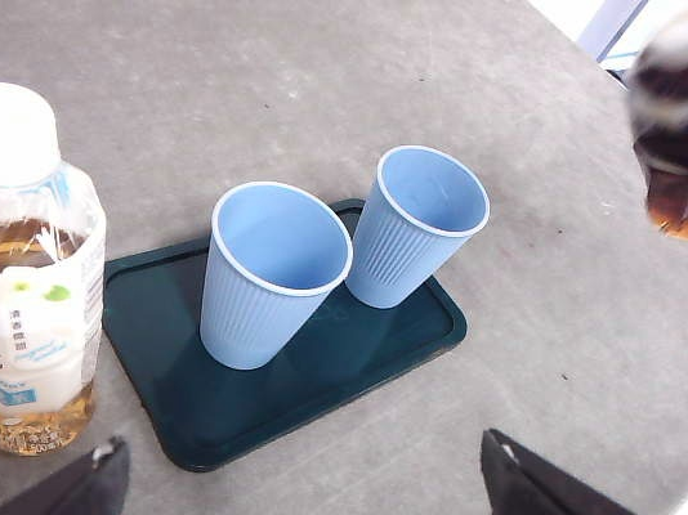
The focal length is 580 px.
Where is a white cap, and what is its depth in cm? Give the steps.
Pixel: (4, 128)
Edge pixels: (0, 83), (7, 186)
Apparent span = √((7 - 0)² + (186 - 83)²) = 103 px
True span ≈ 3.4 cm
Depth = focal length · true span / apparent span = 580 · 3.4 / 103 = 19.1 cm
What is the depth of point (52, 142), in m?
0.200
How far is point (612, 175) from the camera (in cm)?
71.2
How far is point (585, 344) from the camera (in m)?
0.530
